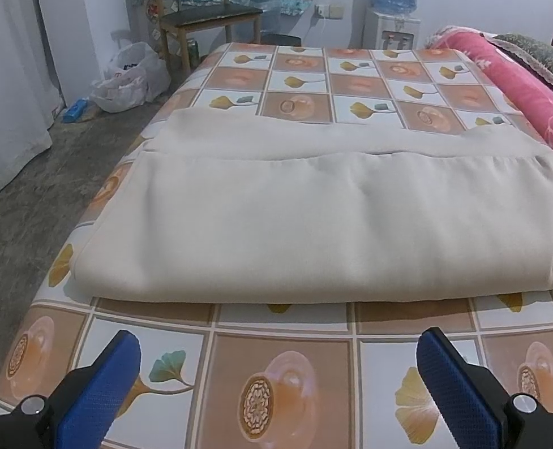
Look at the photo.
distance camera the point at x=65, y=185
Answer: 46 inches
distance camera the point at x=58, y=184
Answer: 46 inches
distance camera the point at x=294, y=391
Answer: 8 inches
distance camera the point at x=348, y=103
Answer: 19 inches
distance camera the point at x=422, y=56
Answer: 25 inches
distance camera the point at x=65, y=31
Answer: 54 inches
